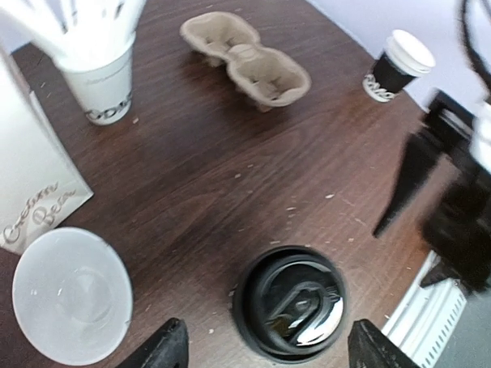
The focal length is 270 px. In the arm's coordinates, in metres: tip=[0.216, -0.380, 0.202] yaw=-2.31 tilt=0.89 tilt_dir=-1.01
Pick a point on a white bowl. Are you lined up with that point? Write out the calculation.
White bowl: pixel (73, 298)
Where the gripper would land if lowered vertically: (230, 322)
Gap right in the picture ≈ -0.146 m
Gap up in the picture ≈ 0.001 m
Picture right, in the arm's axes = (cos(yaw), sin(yaw)) = (cos(-2.31), sin(-2.31)) = (-0.674, -0.739)
Picture up, in the arm's axes = (-sin(yaw), cos(yaw)) = (0.739, -0.674)
Move = gap right × picture right + gap up × picture up = -0.146 × (-0.674, -0.739) + 0.001 × (0.739, -0.674) = (0.099, 0.107) m
New position = tip + move = (0.216, -0.380) + (0.099, 0.107) = (0.315, -0.273) m
Length of the move = √(0.099² + 0.107²) = 0.146 m
Lined up (within 0.02 m)? 0.146 ≥ 0.02, so no
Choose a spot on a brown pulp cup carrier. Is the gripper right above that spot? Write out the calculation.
Brown pulp cup carrier: pixel (263, 73)
Where the gripper would land if lowered vertically: (230, 322)
Gap right in the picture ≈ 0.045 m
Gap up in the picture ≈ 0.338 m
Picture right, in the arm's axes = (cos(yaw), sin(yaw)) = (cos(-2.31), sin(-2.31)) = (-0.674, -0.739)
Picture up, in the arm's axes = (-sin(yaw), cos(yaw)) = (0.739, -0.674)
Move = gap right × picture right + gap up × picture up = 0.045 × (-0.674, -0.739) + 0.338 × (0.739, -0.674) = (0.219, -0.261) m
New position = tip + move = (0.216, -0.380) + (0.219, -0.261) = (0.435, -0.641) m
Length of the move = √(0.219² + (-0.261)²) = 0.341 m
Lined up (within 0.02 m)? 0.341 ≥ 0.02, so no
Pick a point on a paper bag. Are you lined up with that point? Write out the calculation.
Paper bag: pixel (44, 188)
Where the gripper would land if lowered vertically: (230, 322)
Gap right in the picture ≈ -0.175 m
Gap up in the picture ≈ 0.093 m
Picture right, in the arm's axes = (cos(yaw), sin(yaw)) = (cos(-2.31), sin(-2.31)) = (-0.674, -0.739)
Picture up, in the arm's axes = (-sin(yaw), cos(yaw)) = (0.739, -0.674)
Move = gap right × picture right + gap up × picture up = -0.175 × (-0.674, -0.739) + 0.093 × (0.739, -0.674) = (0.187, 0.067) m
New position = tip + move = (0.216, -0.380) + (0.187, 0.067) = (0.403, -0.313) m
Length of the move = √(0.187² + 0.067²) = 0.199 m
Lined up (within 0.02 m)? 0.199 ≥ 0.02, so no
